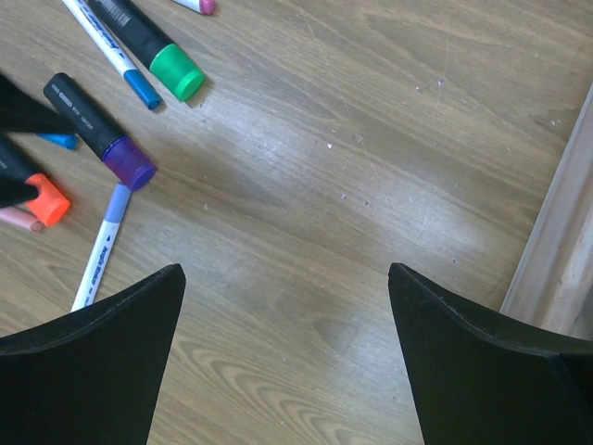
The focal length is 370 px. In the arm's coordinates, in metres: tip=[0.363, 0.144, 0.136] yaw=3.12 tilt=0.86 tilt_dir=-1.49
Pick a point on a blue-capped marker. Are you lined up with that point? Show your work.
Blue-capped marker: at (83, 14)
Going straight down, the gripper lands at: (309, 247)
Gap right in the image ≈ -0.167 m
Gap up in the image ≈ 0.174 m
Image right, in the arm's axes = (cos(yaw), sin(yaw)) = (cos(3.12), sin(3.12)) = (-1.000, 0.022)
Image up, in the arm's axes = (-sin(yaw), cos(yaw)) = (-0.022, -1.000)
Move = gap right * image right + gap up * image up = -0.167 * (-1.000, 0.022) + 0.174 * (-0.022, -1.000) = (0.163, -0.178) m
New position = tip + move = (0.363, 0.144) + (0.163, -0.178) = (0.526, -0.034) m
Length of the move = sqrt(0.163^2 + (-0.178)^2) = 0.241 m
Lined up (within 0.02 m)? 0.241 >= 0.02, so no
